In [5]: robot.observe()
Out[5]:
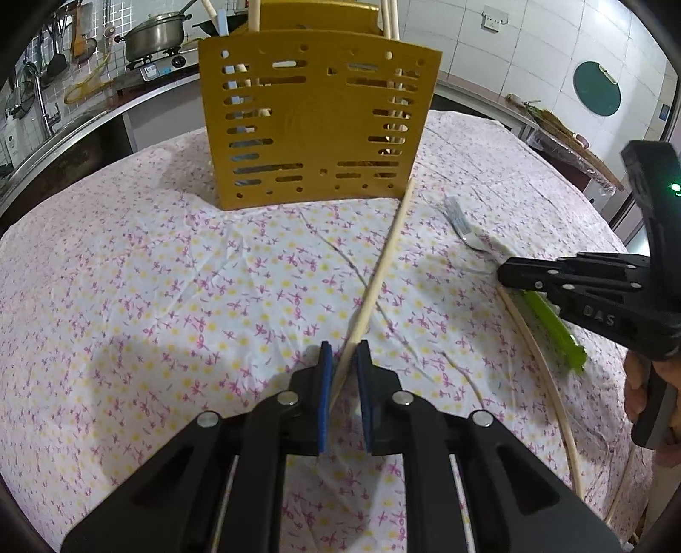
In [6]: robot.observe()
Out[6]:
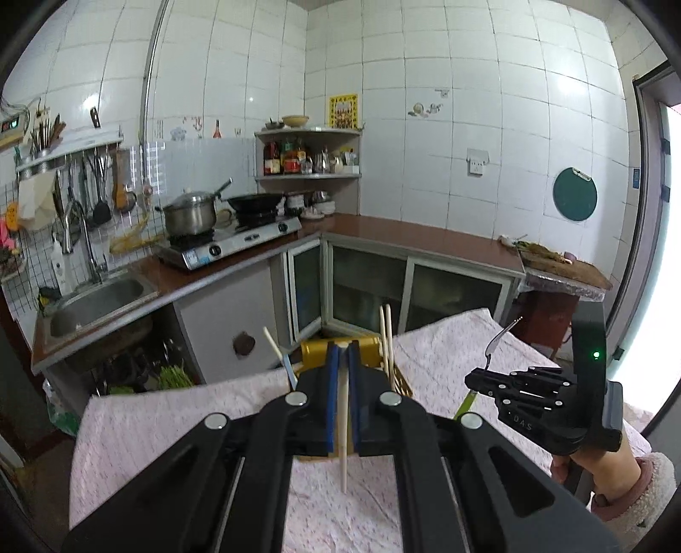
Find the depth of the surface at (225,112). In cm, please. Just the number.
128.6
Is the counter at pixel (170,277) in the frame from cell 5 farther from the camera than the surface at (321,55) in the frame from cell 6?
No.
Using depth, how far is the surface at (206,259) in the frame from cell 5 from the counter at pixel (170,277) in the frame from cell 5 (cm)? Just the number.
2.7
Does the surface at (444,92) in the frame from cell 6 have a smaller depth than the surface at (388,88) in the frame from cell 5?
No.
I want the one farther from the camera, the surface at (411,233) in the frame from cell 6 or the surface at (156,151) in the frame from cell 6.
surface at (411,233) in the frame from cell 6
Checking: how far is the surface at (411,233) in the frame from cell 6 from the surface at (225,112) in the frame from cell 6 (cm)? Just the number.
140.2
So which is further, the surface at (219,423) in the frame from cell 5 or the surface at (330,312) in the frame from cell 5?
surface at (330,312) in the frame from cell 5
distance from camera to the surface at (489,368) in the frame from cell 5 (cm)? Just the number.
13.1
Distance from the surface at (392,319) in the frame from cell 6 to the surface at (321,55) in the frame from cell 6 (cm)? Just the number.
212.5
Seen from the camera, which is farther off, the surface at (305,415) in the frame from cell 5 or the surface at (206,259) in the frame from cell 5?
surface at (206,259) in the frame from cell 5
